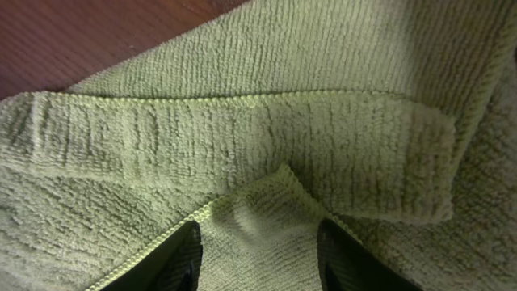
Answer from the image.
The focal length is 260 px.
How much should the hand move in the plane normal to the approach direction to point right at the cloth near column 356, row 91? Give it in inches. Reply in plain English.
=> The sideways and vertical offset from the gripper's axis to the cloth near column 356, row 91 is 1.3 inches right and 2.0 inches up.
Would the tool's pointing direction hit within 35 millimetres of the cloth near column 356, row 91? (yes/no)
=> No.
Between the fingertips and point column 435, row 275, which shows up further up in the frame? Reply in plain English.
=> The fingertips are further up in the frame.
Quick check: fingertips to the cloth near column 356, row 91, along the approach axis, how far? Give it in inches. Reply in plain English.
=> To be level with the cloth near column 356, row 91, the gripper must still advance 0.4 inches.
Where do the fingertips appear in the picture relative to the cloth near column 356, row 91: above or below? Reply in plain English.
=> The fingertips appear below the cloth near column 356, row 91 in the picture.
